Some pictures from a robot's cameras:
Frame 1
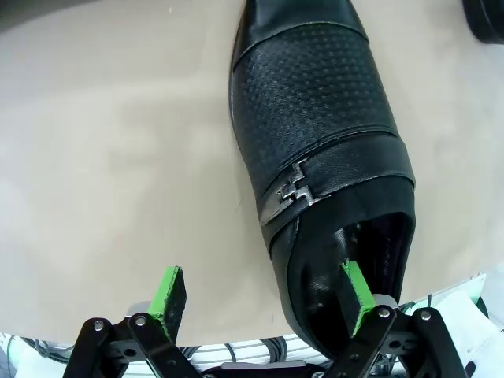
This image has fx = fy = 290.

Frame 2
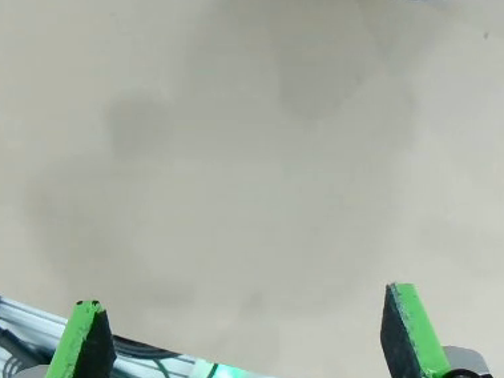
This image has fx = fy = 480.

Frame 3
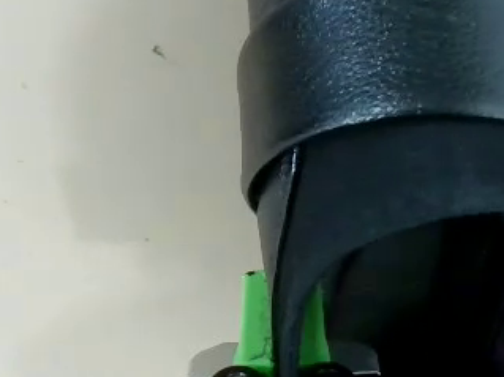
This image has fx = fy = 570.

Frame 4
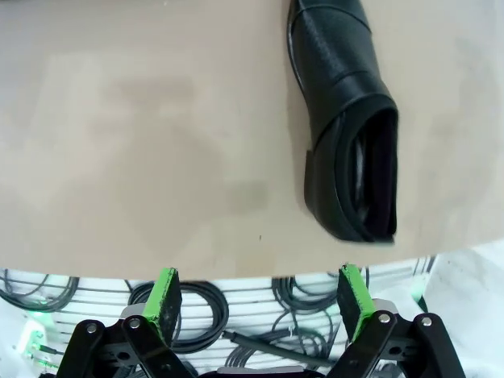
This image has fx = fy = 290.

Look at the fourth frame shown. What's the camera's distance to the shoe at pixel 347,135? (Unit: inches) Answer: 7.9 inches
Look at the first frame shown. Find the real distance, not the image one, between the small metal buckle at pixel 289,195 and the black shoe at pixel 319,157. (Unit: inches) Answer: 0.9 inches
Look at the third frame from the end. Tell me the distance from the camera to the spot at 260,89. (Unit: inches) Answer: 9.4 inches
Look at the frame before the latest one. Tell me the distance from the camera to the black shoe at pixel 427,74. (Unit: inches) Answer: 3.4 inches
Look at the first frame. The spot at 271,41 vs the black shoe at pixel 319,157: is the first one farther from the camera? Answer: Yes
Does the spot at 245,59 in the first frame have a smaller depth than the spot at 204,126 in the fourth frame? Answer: Yes
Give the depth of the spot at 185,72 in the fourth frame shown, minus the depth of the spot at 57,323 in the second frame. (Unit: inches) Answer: -11.4 inches
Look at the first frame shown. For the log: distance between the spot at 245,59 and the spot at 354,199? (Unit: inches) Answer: 4.1 inches
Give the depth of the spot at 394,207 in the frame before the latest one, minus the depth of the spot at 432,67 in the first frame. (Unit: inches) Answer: -4.4 inches
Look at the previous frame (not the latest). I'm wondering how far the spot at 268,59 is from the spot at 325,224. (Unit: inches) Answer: 1.3 inches
